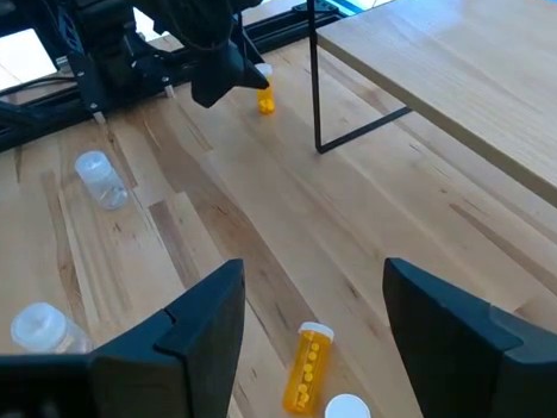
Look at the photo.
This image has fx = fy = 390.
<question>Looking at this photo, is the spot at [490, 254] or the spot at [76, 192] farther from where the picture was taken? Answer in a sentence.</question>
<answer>Of the two, the spot at [490, 254] and the spot at [76, 192], the farther is the spot at [76, 192].</answer>
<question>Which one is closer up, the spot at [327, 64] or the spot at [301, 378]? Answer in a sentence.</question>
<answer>Of the spot at [327, 64] and the spot at [301, 378], nearest the camera position is the spot at [301, 378].</answer>
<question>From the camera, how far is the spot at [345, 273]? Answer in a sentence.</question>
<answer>Judging by eye, the spot at [345, 273] is 0.353 m from the camera.</answer>
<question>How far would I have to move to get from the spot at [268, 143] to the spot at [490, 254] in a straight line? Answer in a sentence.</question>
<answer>The spot at [268, 143] and the spot at [490, 254] are 0.278 m apart.</answer>
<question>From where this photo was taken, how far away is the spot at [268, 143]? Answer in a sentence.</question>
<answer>The estimated depth of the spot at [268, 143] from the camera is 0.487 m.</answer>
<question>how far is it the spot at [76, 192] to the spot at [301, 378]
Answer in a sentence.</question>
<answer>distance from the spot at [76, 192] to the spot at [301, 378] is roughly 0.346 m</answer>
